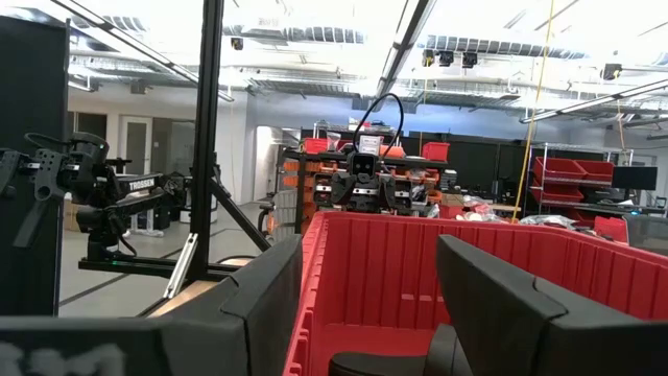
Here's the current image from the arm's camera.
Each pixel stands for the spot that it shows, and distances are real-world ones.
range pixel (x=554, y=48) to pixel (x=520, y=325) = 14.6ft
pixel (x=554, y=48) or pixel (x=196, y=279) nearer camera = pixel (x=196, y=279)
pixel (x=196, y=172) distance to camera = 2.4ft
